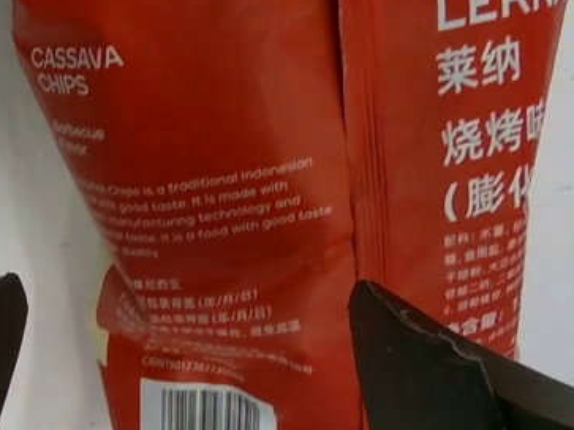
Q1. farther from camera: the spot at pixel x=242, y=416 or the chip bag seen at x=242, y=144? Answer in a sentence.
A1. Of the spot at pixel x=242, y=416 and the chip bag seen at x=242, y=144, the one with the larger depth is the spot at pixel x=242, y=416.

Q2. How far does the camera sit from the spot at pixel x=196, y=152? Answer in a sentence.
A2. From the lens, the spot at pixel x=196, y=152 is about 0.146 meters away.

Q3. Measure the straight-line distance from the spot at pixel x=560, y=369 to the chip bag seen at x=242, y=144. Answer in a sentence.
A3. In the real scene, the spot at pixel x=560, y=369 and the chip bag seen at x=242, y=144 are separated by 0.387 meters, point to point.

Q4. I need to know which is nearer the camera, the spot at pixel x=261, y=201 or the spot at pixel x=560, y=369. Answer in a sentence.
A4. Between the spot at pixel x=261, y=201 and the spot at pixel x=560, y=369, the one closer to the camera is the spot at pixel x=261, y=201.

